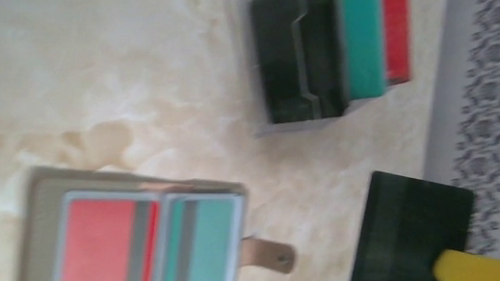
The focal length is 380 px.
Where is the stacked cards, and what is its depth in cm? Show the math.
Location: (356, 31)
Edges: (248, 61), (409, 26)
Span in pixels = √((409 − 248)² + (61 − 26)²) = 165 px
Physical span ≈ 12.6 cm
Distance from the camera = focal length × physical span ÷ span in pixels = 380 × 12.6 ÷ 165 = 29.0 cm
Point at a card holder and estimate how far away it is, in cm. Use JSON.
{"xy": [41, 225], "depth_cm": 17.5}
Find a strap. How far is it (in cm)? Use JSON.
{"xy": [270, 255], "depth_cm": 29.1}
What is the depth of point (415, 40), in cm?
52.5
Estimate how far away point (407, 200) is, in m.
0.195
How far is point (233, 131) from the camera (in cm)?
27.2
